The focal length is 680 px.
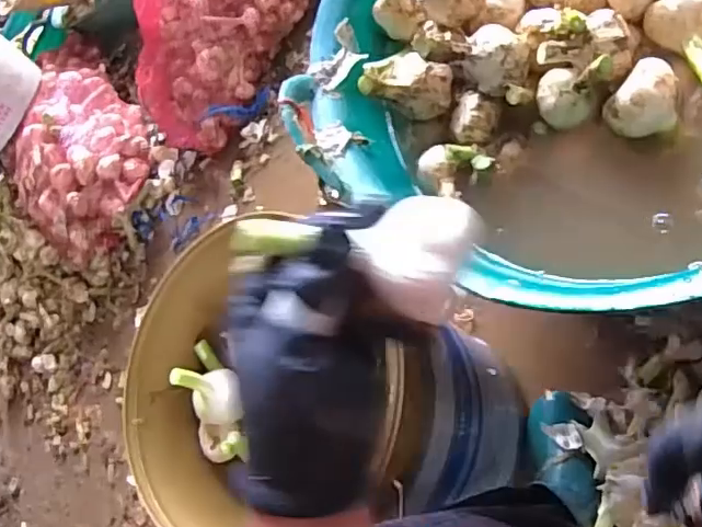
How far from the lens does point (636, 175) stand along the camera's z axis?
0.456 metres

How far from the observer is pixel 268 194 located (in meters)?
1.170

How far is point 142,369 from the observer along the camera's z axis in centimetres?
66.0

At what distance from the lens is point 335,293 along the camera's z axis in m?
0.281

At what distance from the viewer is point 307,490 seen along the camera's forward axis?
273mm

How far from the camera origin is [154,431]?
64.6 centimetres

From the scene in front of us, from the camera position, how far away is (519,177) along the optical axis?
20.13 inches

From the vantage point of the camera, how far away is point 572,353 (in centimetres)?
77.3

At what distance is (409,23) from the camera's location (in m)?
0.614
